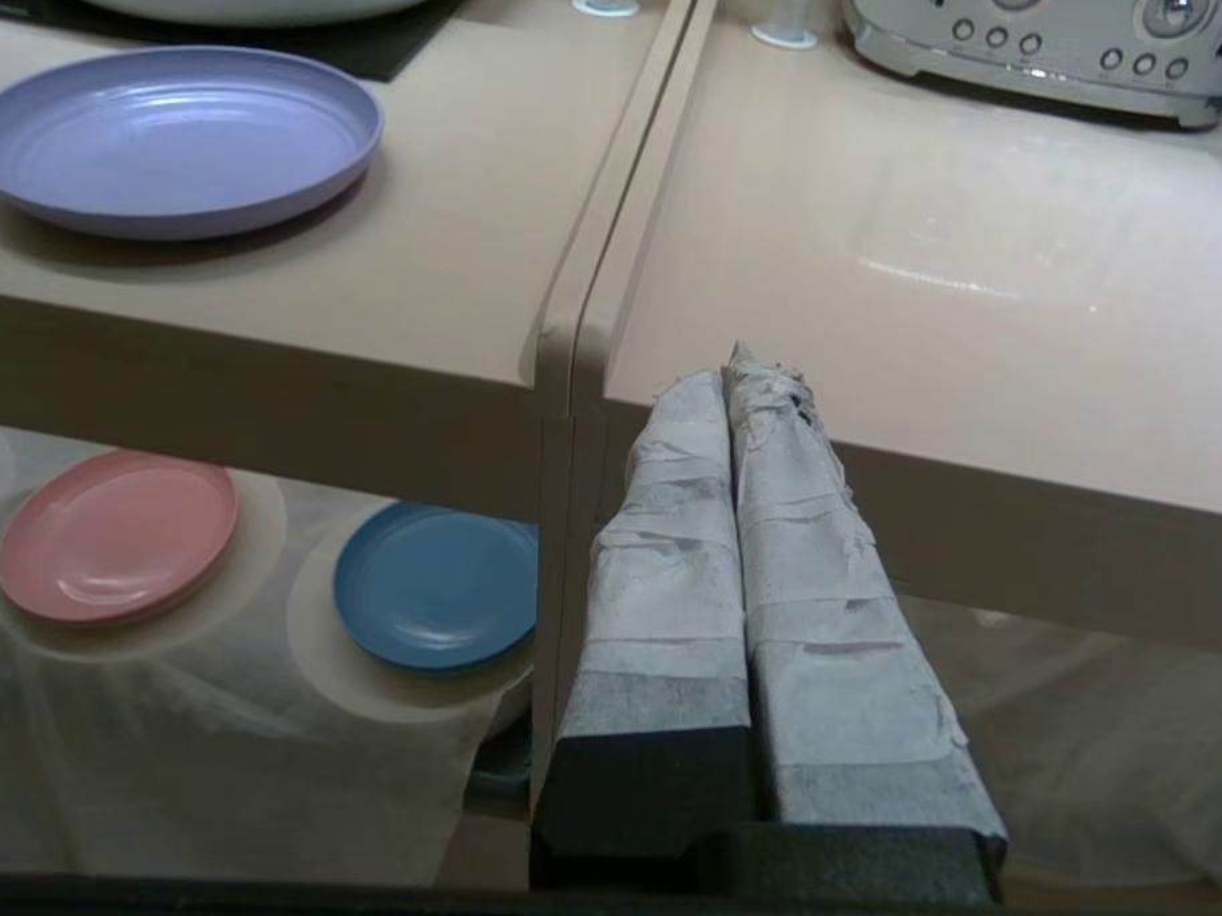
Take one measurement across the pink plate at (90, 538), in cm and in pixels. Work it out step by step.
True span ≈ 18.8 cm
Endpoints: (3, 538), (231, 538)
Span in pixels = 231 - 3 = 228 px
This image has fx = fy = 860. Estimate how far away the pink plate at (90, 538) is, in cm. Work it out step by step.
Distance from the camera = focal length × true span / span in pixels = 860 × 18.8 / 228 = 70.9 cm
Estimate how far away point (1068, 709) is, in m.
0.654
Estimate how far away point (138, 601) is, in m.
0.712
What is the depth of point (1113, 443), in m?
0.370
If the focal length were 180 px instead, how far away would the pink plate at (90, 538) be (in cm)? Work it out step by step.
Distance from the camera = focal length × true span / span in pixels = 180 × 18.8 / 228 = 14.8 cm
